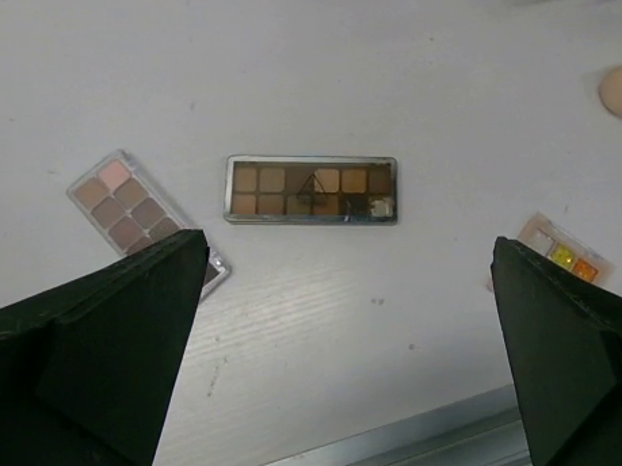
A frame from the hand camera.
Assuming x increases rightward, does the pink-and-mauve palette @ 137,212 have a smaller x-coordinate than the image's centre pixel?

yes

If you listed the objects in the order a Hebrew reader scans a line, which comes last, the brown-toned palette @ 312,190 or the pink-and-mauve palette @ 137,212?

the pink-and-mauve palette

